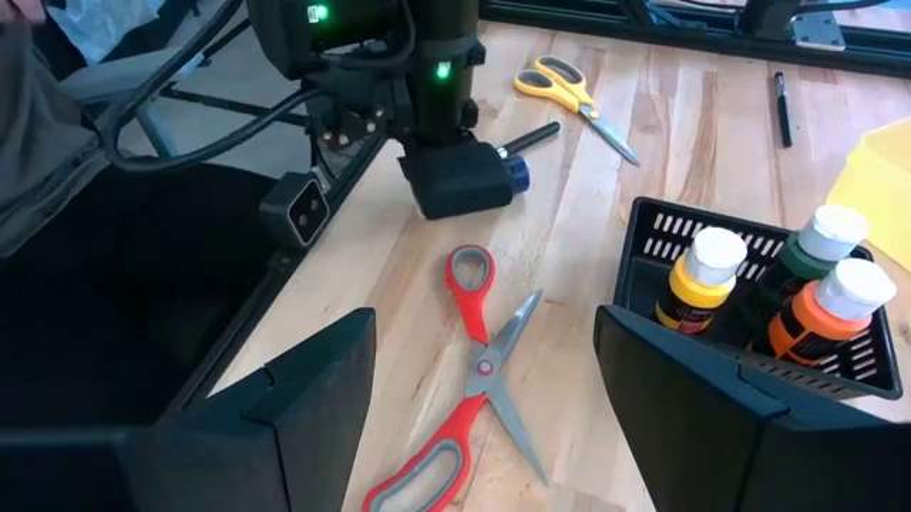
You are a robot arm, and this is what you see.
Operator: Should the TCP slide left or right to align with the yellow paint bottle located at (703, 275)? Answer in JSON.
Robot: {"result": "right"}
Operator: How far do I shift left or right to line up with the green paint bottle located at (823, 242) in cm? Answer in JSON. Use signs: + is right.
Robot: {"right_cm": 20.1}
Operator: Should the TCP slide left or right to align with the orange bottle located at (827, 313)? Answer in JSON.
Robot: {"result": "right"}
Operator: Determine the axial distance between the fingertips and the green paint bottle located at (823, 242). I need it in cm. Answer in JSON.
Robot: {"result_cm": 15.2}
